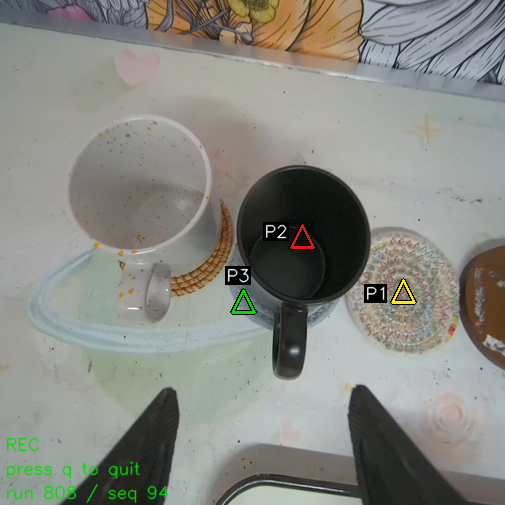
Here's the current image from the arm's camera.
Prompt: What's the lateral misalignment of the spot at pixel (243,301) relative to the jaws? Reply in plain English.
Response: The side-to-side move that centers the gripper on the spot at pixel (243,301) is 17 mm left.

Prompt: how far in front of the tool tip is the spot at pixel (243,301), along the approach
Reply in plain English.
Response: Counting only the direction the gripper points, the spot at pixel (243,301) is ahead of the jaw tips by 141 mm.

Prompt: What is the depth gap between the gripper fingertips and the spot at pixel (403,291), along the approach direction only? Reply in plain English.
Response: The along-axis distance from the fingertips to the spot at pixel (403,291) works out to 150 mm.

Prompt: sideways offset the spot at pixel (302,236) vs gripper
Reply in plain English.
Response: Compared with the fingertips, the spot at pixel (302,236) sits off to the side by 38 mm right.

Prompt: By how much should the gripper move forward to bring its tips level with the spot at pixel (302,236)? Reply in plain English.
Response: Along where the gripper points, the separation between its tips and the spot at pixel (302,236) is 181 mm.

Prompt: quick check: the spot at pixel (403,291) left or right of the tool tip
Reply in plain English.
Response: Aligning the TCP with the spot at pixel (403,291) requires a shift to the right.

